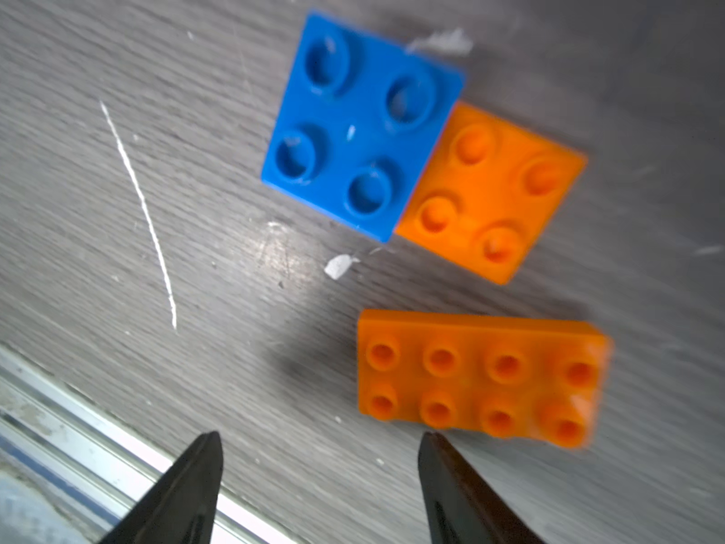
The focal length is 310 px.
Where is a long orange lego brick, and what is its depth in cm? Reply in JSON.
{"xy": [503, 376], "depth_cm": 7.8}
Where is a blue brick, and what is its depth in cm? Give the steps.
Position in the image: (367, 100)
Edge pixels: (283, 98), (427, 159)
Apparent span = √((427 - 283)² + (159 - 98)²) = 156 px
True span ≈ 3.0 cm
Depth = focal length · true span / apparent span = 310 · 3.0 / 156 = 6.0 cm
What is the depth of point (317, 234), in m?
0.095
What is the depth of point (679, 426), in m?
0.083
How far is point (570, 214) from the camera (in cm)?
7.7
